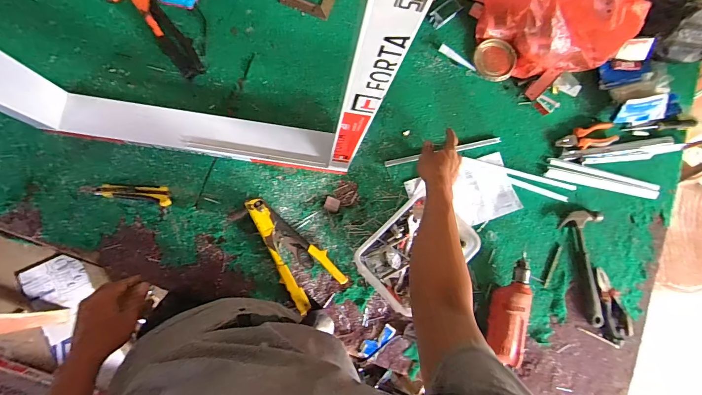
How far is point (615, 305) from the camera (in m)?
0.775
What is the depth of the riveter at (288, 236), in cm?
70.0
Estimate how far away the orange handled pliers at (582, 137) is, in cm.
82.4
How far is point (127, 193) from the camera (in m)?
0.674
